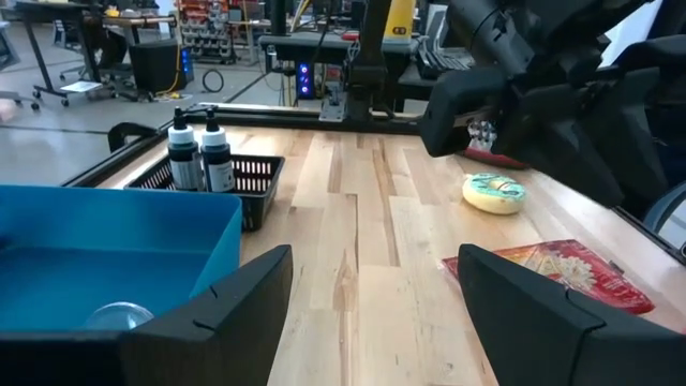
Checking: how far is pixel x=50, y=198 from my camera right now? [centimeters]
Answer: 32.7 cm.
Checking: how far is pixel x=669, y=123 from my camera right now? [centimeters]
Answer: 72.5 cm.
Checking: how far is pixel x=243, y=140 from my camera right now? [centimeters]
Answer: 65.9 cm.
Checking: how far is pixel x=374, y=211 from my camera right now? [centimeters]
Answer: 45.0 cm.
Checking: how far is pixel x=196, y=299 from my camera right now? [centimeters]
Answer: 6.8 cm.
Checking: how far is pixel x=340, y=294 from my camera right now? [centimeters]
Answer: 31.7 cm.
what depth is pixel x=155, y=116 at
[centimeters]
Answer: 363.1 cm.
